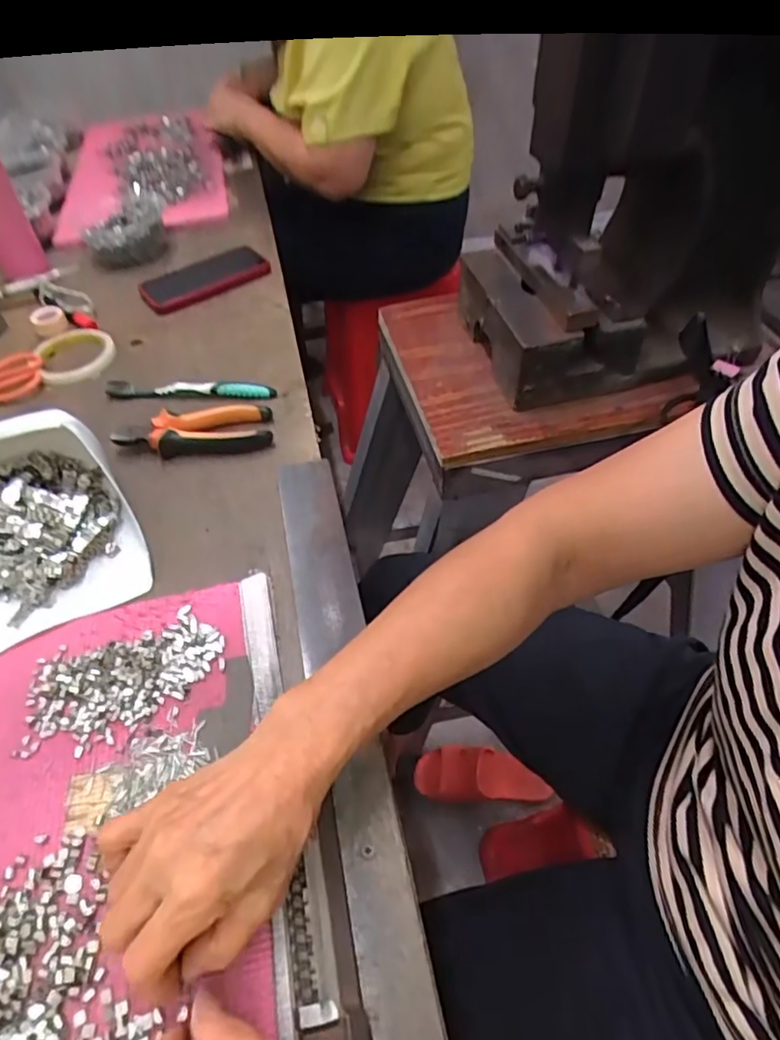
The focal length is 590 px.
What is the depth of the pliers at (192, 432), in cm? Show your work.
Opposite edges: (110, 437), (269, 425)
True size parallel to the image plane: about 15.7 cm
Size in pixels = sqrt((269 - 110)^2 + (437 - 425)^2) = 159 px
Depth = focal length * true size / size in pixels = 590 * 15.7 / 159 = 58.3 cm
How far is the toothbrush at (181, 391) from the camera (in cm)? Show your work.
Opposite edges: (105, 390), (275, 390)
True size parallel to the image plane: about 18.3 cm
Size in pixels = 275 - 105 = 170 px
Depth = focal length * true size / size in pixels = 590 * 18.3 / 170 = 63.5 cm
